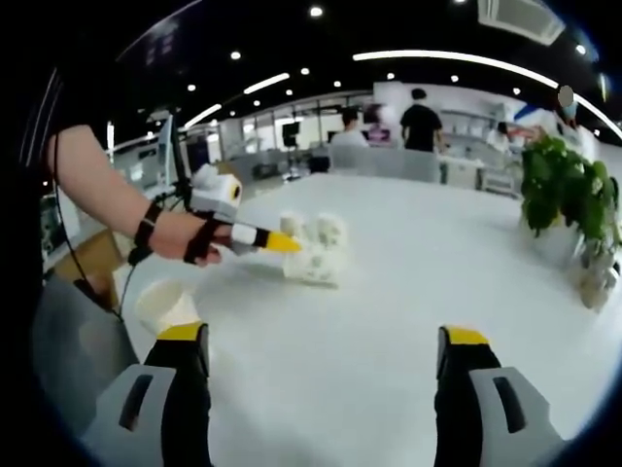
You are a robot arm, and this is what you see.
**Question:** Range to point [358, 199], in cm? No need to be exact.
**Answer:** That's 71 centimetres.

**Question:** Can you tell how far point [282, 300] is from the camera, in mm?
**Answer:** The camera is 296 millimetres from point [282, 300].

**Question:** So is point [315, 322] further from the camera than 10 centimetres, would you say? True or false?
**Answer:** true

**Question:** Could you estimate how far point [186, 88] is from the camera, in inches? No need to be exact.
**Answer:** I'd estimate 115 inches.

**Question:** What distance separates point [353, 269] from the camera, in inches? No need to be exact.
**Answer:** The camera is 14 inches from point [353, 269].

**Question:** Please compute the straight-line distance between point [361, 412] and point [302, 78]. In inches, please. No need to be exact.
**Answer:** About 215 inches.

